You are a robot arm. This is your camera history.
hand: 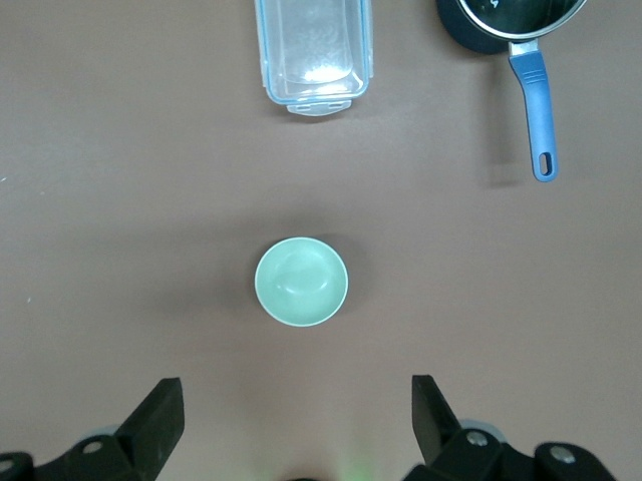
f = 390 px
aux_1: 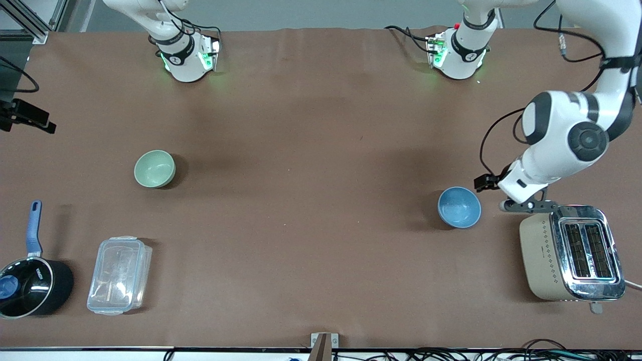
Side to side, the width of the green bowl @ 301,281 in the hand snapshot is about 13.5 centimeters.
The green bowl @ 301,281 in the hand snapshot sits 60.6 centimeters from the camera.
